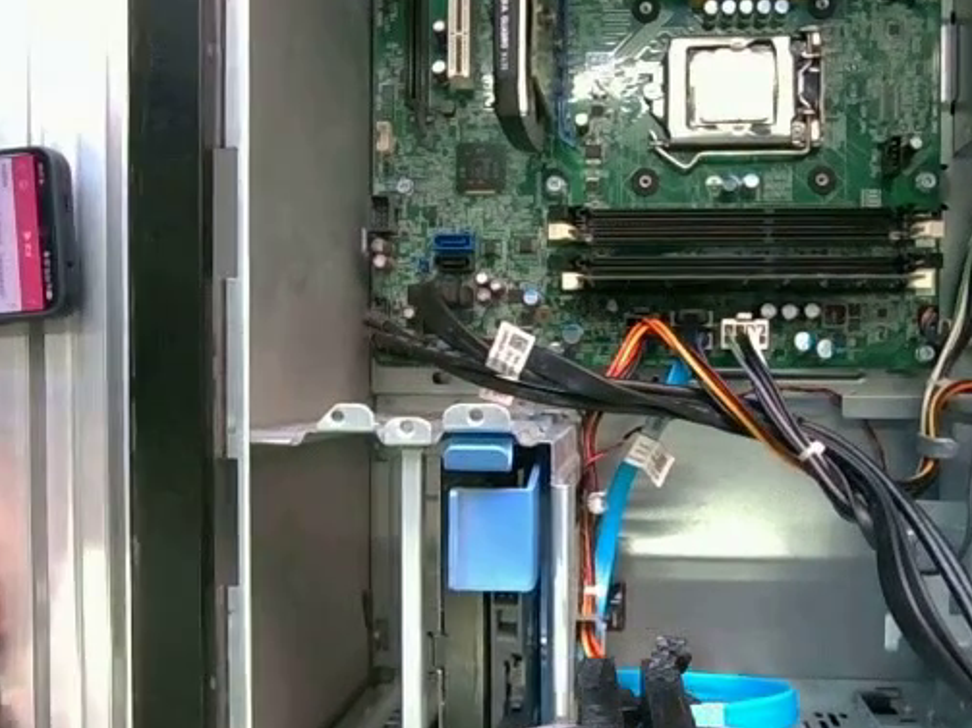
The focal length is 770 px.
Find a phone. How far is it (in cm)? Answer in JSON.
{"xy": [8, 232], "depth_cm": 35.1}
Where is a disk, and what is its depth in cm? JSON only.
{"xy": [491, 532], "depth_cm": 19.4}
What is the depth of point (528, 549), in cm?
19.5
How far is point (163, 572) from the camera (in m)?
0.181
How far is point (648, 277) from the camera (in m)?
0.298
